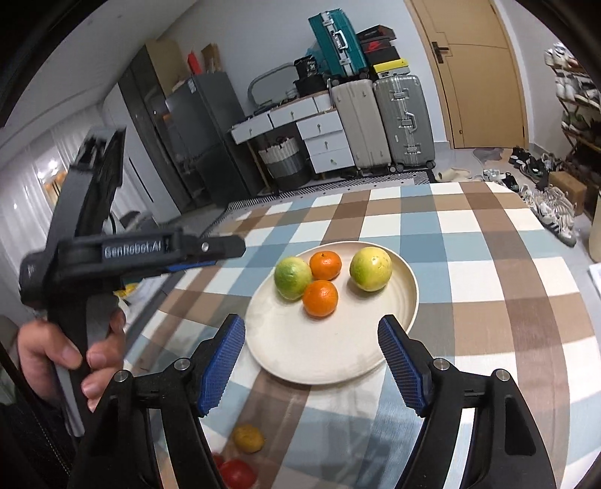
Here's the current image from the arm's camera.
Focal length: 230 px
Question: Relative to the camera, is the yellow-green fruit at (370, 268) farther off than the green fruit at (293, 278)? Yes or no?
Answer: No

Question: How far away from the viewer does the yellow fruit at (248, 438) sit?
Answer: 15.6 cm

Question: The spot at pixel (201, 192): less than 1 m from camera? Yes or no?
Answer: No

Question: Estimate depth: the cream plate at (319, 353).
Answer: 22.9 cm

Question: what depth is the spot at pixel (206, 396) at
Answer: 6.8 cm

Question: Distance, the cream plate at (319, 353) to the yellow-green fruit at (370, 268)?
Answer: 10.6 cm

